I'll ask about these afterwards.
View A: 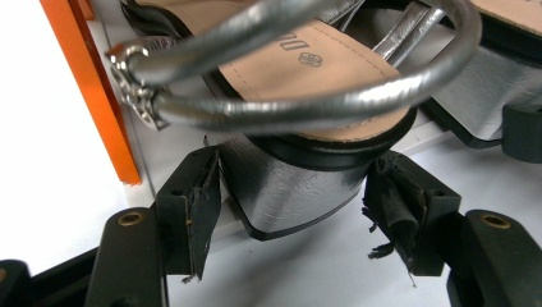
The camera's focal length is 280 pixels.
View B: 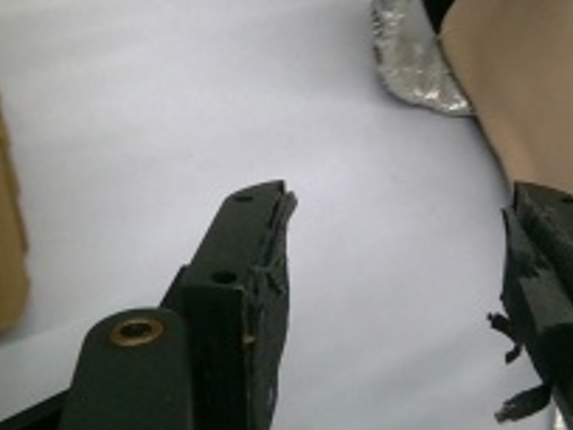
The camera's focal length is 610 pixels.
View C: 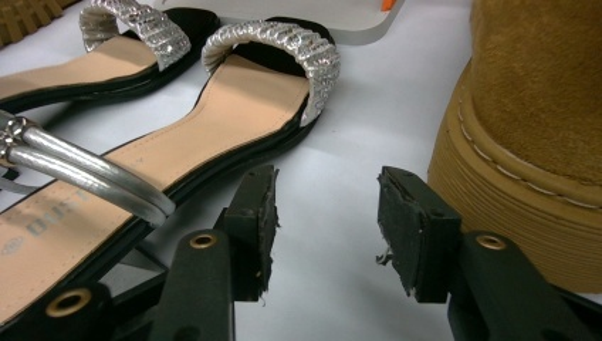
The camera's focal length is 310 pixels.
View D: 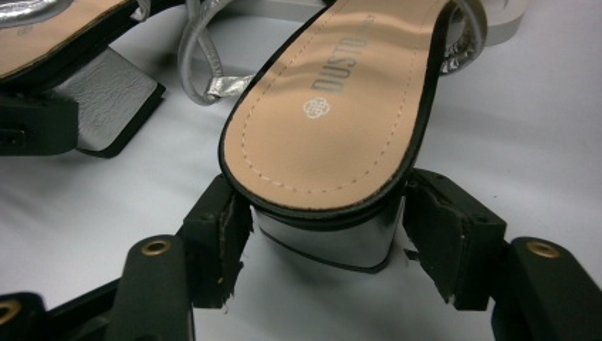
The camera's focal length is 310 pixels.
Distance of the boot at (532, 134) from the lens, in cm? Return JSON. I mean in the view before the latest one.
{"value_cm": 8.8}

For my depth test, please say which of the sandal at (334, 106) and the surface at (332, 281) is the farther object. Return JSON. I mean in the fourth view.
{"value": "surface at (332, 281)"}

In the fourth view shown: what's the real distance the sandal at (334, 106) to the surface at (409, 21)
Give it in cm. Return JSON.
{"value_cm": 4.1}

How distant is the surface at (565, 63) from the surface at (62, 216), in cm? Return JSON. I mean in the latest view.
{"value_cm": 24.7}

